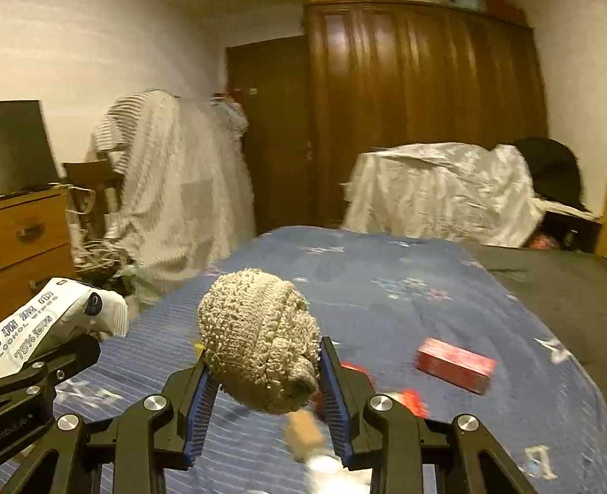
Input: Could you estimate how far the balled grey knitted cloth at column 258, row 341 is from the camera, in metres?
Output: 0.10
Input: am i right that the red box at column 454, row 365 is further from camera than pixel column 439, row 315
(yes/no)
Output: No.
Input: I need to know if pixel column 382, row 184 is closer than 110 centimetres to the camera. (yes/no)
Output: No.
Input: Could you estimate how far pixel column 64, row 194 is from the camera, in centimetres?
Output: 81
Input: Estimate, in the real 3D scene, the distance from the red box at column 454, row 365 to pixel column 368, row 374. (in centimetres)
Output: 14
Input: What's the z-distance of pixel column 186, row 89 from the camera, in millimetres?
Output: 2106
